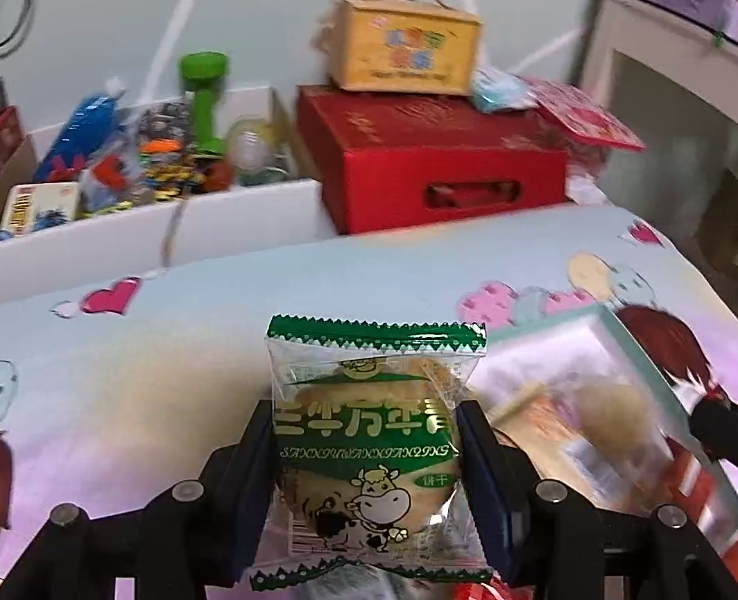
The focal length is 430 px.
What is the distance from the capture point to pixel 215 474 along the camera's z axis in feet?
0.263

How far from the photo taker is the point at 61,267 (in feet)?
1.098

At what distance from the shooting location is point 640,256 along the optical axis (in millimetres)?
417

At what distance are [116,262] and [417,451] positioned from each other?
1.216 feet

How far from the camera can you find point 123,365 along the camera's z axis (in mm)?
273

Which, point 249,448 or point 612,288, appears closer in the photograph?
point 249,448

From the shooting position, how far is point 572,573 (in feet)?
0.165

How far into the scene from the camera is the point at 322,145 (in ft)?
1.649

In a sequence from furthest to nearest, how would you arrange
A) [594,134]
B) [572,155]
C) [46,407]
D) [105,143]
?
[572,155] → [594,134] → [105,143] → [46,407]

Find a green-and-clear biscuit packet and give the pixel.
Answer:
[370, 450]

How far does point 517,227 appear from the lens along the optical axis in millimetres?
441

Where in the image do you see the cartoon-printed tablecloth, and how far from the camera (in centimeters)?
(41, 353), 26.6 centimeters

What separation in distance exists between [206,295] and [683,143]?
4.511 feet

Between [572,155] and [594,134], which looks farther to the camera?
[572,155]

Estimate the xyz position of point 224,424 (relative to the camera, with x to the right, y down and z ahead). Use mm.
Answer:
(-93, 81, 256)

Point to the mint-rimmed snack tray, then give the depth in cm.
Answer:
[641,360], 29.6 cm

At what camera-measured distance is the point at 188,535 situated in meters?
0.062

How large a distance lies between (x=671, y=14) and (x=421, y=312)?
0.648 meters

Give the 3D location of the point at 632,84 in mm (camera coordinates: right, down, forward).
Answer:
(642, -522, 793)

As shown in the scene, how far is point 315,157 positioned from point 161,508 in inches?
20.66
